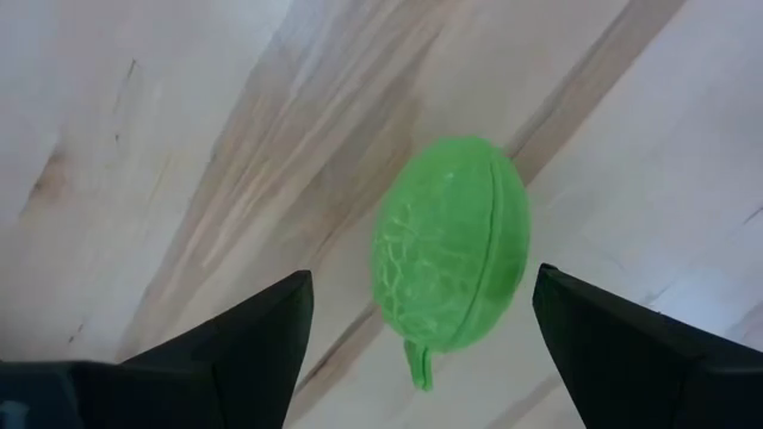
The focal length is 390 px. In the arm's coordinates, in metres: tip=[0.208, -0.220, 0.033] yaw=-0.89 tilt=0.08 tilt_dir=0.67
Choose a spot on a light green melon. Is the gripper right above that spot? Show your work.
Light green melon: pixel (451, 246)
Going straight down, the gripper lands at: (421, 285)
Error right in the picture ≈ 0.008 m
Error up in the picture ≈ 0.012 m
Picture right, in the arm's axes = (cos(yaw), sin(yaw)) = (cos(-0.89), sin(-0.89)) = (0.629, -0.777)
Picture up, in the arm's axes = (-sin(yaw), cos(yaw)) = (0.777, 0.629)
Move = error right · picture right + error up · picture up = 0.008 · (0.629, -0.777) + 0.012 · (0.777, 0.629) = (0.014, 0.001) m
New position = tip + move = (0.208, -0.220) + (0.014, 0.001) = (0.222, -0.219) m
Distance to move = √(0.014² + 0.001²) = 0.014 m
Lined up (within 0.02 m)? 0.014 < 0.02, so yes
